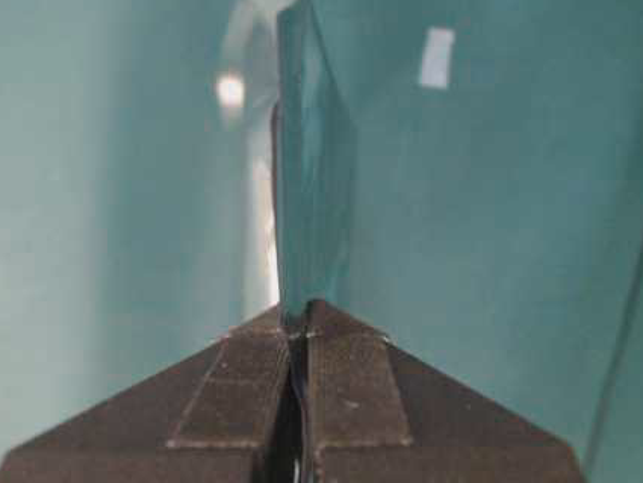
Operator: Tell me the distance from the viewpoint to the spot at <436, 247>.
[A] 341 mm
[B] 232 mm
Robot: A
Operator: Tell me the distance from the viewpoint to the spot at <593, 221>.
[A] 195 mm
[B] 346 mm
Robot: B
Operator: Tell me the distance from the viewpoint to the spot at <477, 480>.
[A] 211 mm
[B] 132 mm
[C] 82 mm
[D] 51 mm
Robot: C
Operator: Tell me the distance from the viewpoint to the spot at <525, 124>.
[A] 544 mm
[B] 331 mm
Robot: B
